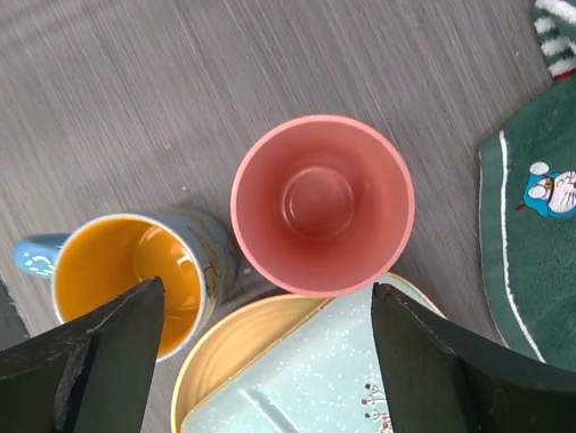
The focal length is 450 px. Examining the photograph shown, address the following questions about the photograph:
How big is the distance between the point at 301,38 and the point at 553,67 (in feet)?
0.588

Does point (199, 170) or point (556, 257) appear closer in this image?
point (556, 257)

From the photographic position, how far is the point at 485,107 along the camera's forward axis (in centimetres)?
33.3

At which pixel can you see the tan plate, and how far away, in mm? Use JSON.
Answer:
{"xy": [187, 389], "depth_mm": 328}

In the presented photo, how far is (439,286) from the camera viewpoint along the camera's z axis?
0.340 m

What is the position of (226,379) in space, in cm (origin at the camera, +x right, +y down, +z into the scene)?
(-4.8, 12.6, 33.8)

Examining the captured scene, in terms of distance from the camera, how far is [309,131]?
0.760 feet

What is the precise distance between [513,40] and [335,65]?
0.128 meters

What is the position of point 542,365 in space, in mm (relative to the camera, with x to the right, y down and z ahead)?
(46, 27, 80)

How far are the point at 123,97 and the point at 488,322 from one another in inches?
12.95

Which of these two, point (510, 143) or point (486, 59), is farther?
point (486, 59)

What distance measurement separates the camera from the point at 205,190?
345 mm

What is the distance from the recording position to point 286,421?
32.5 cm

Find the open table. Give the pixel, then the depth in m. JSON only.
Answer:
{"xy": [137, 79], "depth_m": 0.344}

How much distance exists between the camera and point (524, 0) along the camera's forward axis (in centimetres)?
32.9

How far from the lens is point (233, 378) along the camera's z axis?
0.315 metres

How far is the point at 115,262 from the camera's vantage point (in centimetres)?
30.2

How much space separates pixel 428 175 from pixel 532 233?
0.081m
